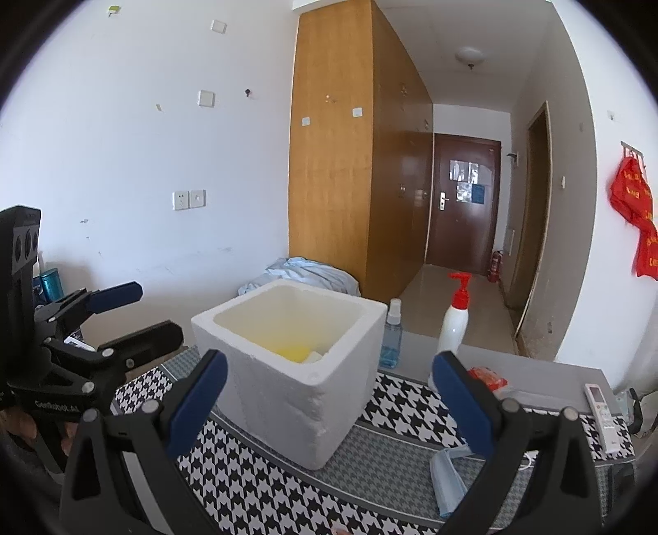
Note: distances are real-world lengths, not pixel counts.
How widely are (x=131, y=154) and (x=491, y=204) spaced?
393.4 centimetres

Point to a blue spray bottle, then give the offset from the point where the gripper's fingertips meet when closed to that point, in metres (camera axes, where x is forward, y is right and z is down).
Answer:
[390, 337], offset (0.292, 0.105, 0.064)

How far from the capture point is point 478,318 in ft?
6.932

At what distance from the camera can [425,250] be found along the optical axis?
3674 mm

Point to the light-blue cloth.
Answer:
(448, 481)

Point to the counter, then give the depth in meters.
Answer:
[395,419], 0.319 meters

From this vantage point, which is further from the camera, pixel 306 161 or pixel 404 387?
pixel 306 161

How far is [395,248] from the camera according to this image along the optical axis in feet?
6.728

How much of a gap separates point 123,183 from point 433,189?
3686 millimetres

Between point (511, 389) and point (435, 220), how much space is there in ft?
11.675

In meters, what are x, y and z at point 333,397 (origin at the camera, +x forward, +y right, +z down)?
(0.210, 0.004, 0.106)

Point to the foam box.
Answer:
(288,358)

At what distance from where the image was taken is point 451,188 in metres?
3.208

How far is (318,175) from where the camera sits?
1.482m

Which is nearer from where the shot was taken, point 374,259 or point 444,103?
point 374,259

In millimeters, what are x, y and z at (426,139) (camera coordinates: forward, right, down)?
(2645, 1223, -1767)

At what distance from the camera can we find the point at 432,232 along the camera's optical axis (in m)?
3.554

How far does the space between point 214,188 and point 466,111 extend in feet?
11.986

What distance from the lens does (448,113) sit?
2.847m

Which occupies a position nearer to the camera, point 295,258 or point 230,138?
point 230,138

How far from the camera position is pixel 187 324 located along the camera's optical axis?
1144 mm
